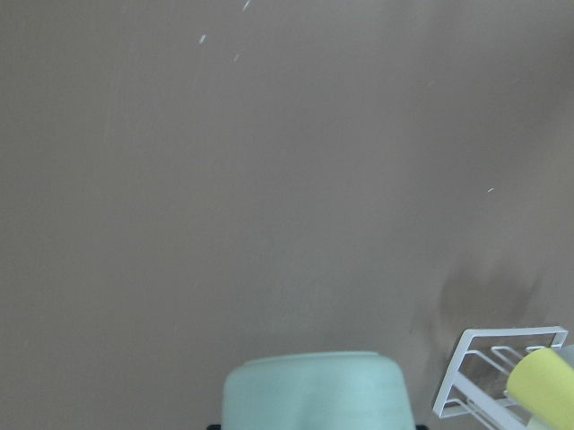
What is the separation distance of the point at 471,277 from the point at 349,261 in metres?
0.188

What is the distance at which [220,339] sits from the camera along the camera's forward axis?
1.285ft

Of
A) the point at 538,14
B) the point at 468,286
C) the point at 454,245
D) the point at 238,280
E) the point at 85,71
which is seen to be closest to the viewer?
the point at 85,71

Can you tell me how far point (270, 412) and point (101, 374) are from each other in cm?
30.9

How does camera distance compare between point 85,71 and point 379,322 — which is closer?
point 85,71

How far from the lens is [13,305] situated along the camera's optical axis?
1.000ft

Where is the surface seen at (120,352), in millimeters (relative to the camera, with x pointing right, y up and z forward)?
(-142, -115, 354)

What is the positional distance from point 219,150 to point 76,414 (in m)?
0.259

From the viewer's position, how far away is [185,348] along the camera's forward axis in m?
0.379

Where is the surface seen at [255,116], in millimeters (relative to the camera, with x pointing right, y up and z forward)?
(-25, 79, 327)

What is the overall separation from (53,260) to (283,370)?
0.262m

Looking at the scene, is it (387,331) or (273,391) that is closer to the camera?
(273,391)

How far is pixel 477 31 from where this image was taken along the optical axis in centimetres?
38.2

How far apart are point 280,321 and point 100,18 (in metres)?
0.296

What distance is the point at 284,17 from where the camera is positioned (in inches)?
12.11

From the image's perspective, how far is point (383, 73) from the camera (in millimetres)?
359

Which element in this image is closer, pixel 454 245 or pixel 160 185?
pixel 160 185

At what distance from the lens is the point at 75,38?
26.1 cm

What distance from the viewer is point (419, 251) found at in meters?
0.458

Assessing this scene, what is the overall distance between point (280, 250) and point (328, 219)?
5.4 cm

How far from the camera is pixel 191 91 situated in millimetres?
300

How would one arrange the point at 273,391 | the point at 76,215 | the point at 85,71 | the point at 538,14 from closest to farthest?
the point at 273,391 < the point at 85,71 < the point at 76,215 < the point at 538,14

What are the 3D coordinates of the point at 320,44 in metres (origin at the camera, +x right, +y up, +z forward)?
(0.026, 0.136, 0.327)
